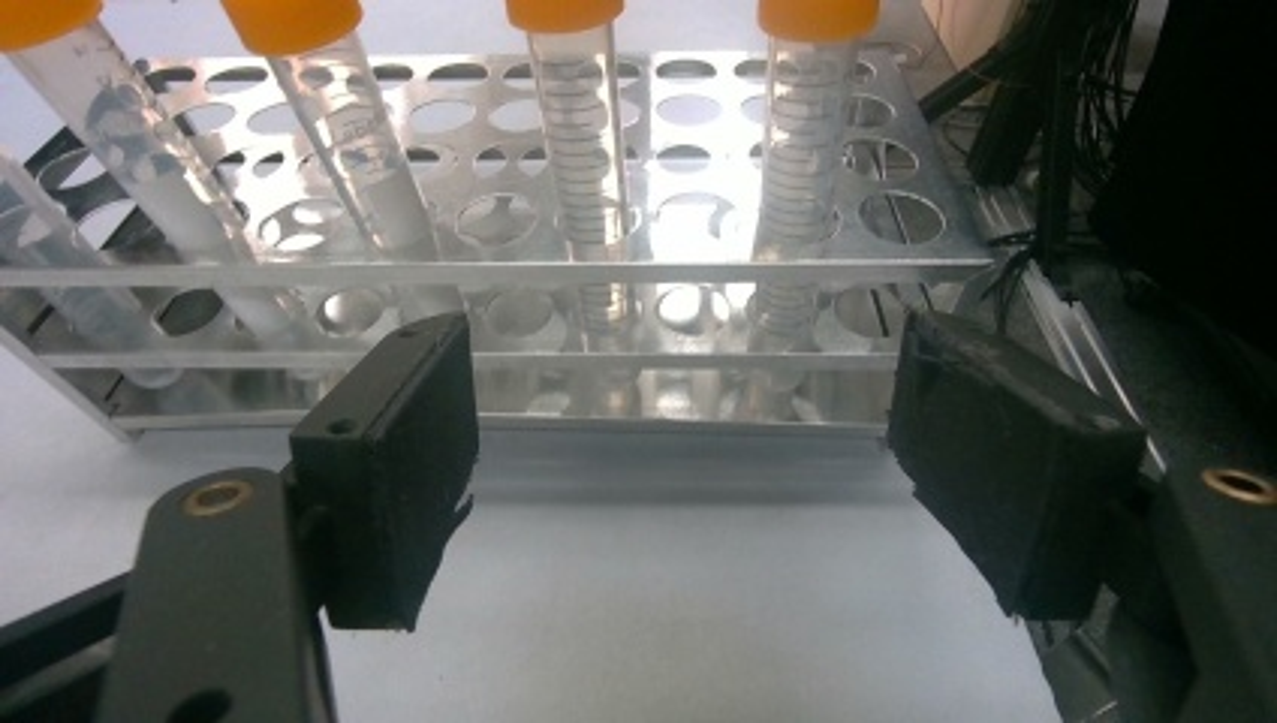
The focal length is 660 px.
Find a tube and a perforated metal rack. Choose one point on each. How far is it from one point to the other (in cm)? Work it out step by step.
Tube: at (58, 49), depth ~ 11.7 cm
Perforated metal rack: at (908, 248), depth ~ 14.4 cm
Difference in the image plane ~ 16.6 cm
Depth difference = 14.4 - 11.7 = 2.7 cm
Total distance = sqrt(difference in the image plane**2 + depth difference**2) = sqrt(16.6**2 + 2.7**2) = 16.8 cm
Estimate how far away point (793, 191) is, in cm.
13.9
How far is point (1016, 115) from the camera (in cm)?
131.1
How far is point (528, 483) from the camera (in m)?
0.193
